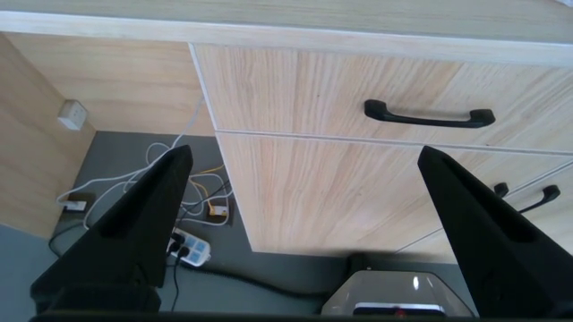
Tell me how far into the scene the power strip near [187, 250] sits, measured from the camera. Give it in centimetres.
98.6
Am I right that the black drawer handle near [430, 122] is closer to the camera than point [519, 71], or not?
no
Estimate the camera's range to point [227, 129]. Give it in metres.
0.341
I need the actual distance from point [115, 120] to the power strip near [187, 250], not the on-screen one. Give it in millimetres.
556
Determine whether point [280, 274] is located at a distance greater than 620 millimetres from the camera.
yes
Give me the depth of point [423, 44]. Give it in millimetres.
224
